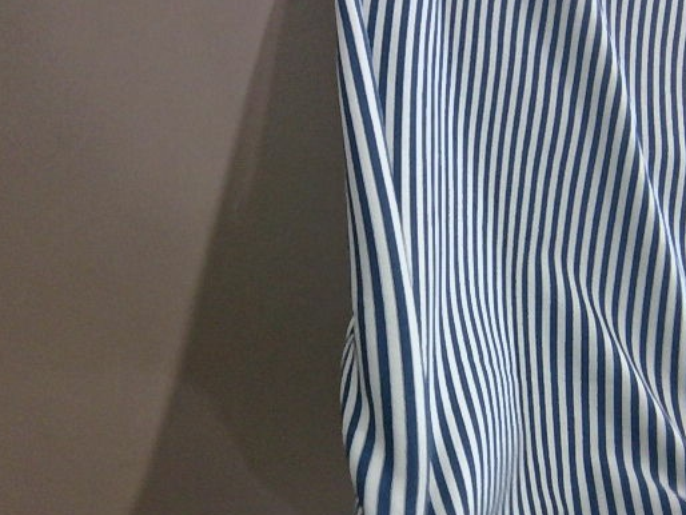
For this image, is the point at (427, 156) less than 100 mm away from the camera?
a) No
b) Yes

a

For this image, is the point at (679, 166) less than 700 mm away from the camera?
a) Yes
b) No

a

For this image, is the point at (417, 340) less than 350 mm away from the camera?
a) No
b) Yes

b

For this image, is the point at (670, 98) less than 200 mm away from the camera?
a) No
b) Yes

a

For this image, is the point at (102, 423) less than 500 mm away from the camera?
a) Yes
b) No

a

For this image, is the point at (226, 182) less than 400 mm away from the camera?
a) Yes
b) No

a

